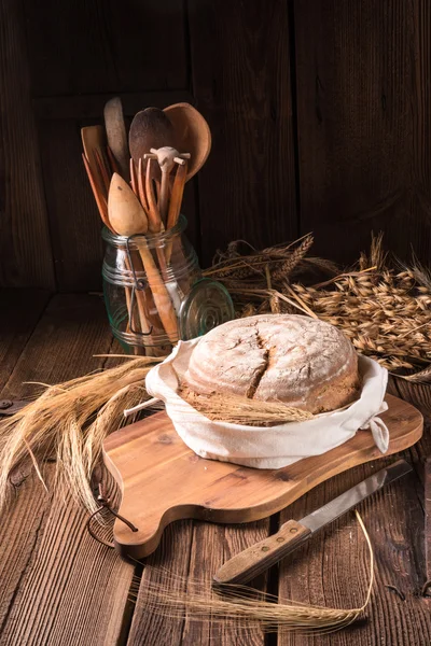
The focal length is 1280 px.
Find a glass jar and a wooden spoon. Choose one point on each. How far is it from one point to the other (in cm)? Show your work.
Glass jar: at (158, 291), depth ~ 175.7 cm
Wooden spoon: at (134, 226), depth ~ 170.7 cm
Difference across the image ~ 9.1 cm
Depth difference = 175.7 - 170.7 = 5.0 cm
Distance = sqrt(difference across the image**2 + depth difference**2) = sqrt(9.1**2 + 5.0**2) = 10.4 cm
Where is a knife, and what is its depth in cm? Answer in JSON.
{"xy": [302, 529], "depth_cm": 138.8}
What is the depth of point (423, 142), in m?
1.952
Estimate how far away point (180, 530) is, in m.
1.440
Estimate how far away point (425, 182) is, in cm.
198.2
